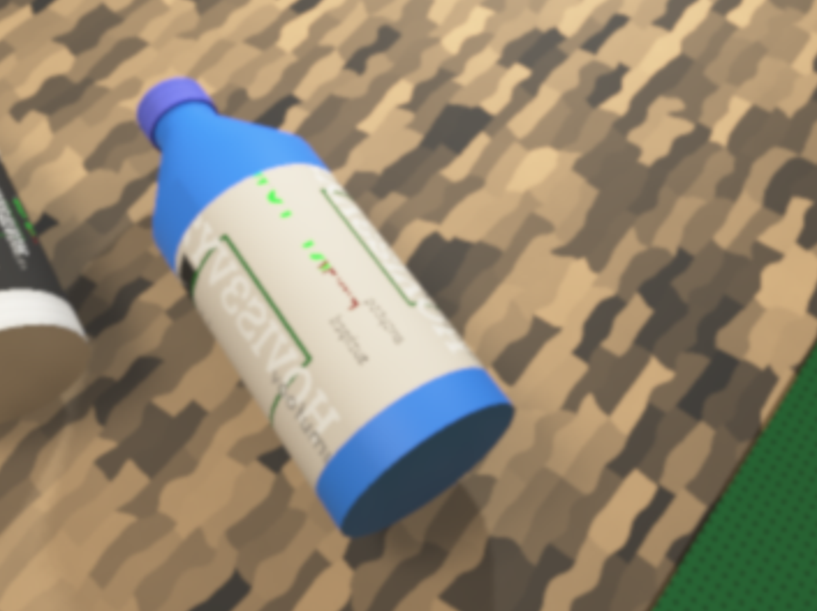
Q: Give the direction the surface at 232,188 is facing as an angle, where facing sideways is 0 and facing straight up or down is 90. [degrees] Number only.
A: 82
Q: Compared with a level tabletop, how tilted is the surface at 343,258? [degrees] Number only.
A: 21
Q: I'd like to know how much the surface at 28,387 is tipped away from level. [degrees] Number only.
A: 90
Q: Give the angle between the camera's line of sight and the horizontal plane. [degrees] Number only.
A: 62
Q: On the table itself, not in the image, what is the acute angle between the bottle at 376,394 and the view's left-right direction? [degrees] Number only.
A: 56
